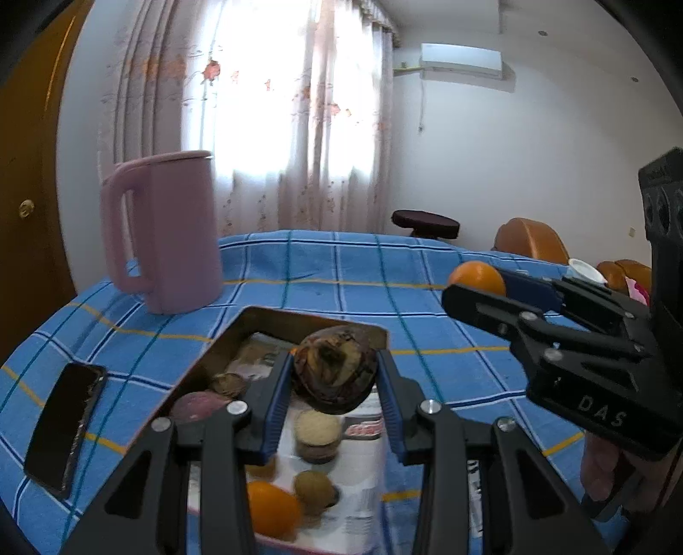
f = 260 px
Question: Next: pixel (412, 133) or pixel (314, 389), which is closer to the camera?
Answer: Pixel (314, 389)

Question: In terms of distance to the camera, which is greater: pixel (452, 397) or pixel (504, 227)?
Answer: Pixel (504, 227)

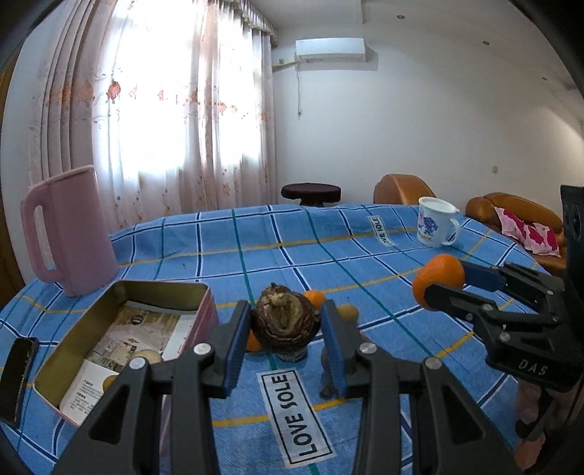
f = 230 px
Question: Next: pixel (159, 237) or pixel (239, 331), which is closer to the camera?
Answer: Pixel (239, 331)

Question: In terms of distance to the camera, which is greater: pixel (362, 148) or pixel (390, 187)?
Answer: Pixel (362, 148)

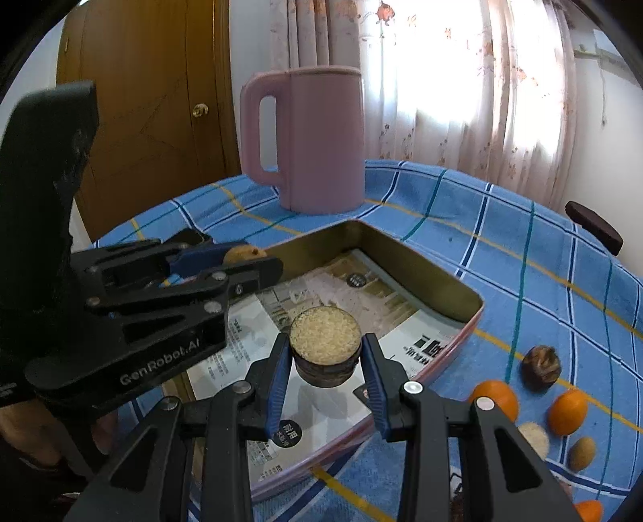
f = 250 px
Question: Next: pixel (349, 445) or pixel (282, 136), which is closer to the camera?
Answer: Pixel (349, 445)

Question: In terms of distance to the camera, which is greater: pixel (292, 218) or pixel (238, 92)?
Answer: Pixel (238, 92)

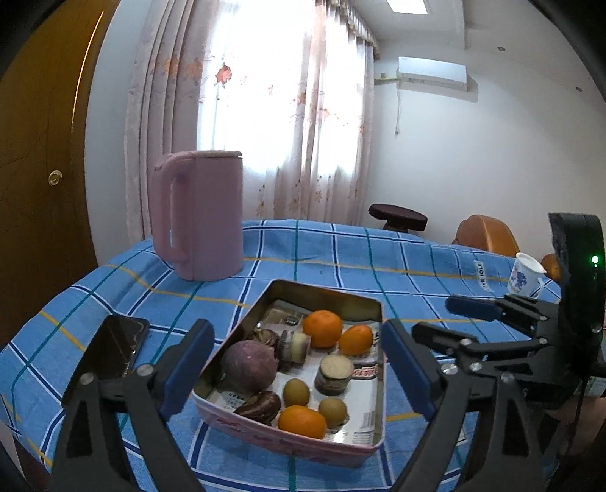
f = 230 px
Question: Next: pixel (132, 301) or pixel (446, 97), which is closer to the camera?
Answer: Pixel (132, 301)

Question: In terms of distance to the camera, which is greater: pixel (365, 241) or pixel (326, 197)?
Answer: Pixel (326, 197)

